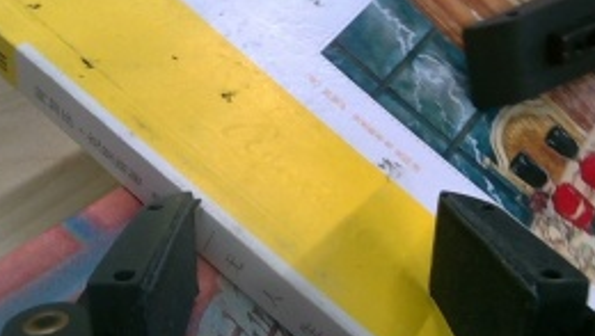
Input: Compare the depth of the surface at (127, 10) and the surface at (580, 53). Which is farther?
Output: surface at (580, 53)
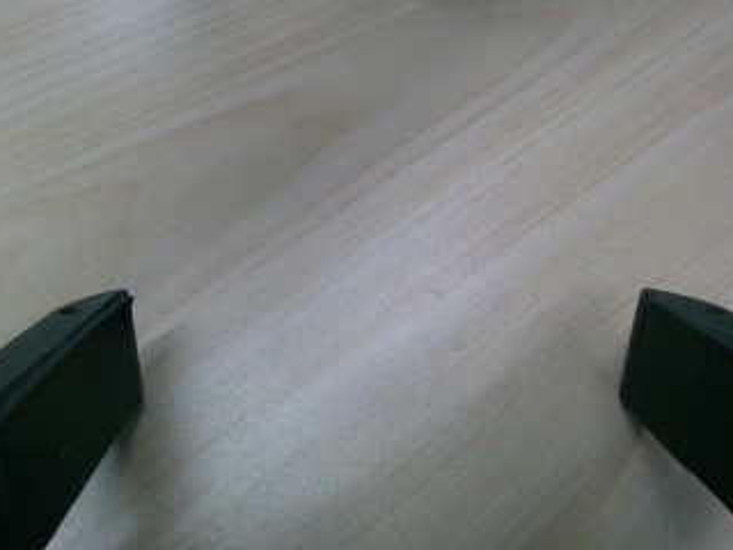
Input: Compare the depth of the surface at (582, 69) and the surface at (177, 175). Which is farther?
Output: surface at (582, 69)
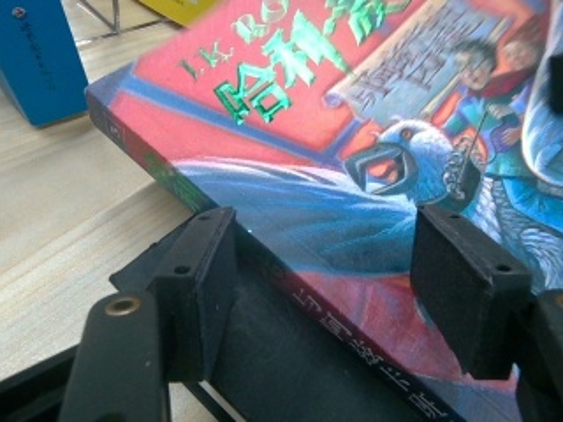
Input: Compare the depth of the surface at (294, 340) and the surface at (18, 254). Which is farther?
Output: surface at (18, 254)
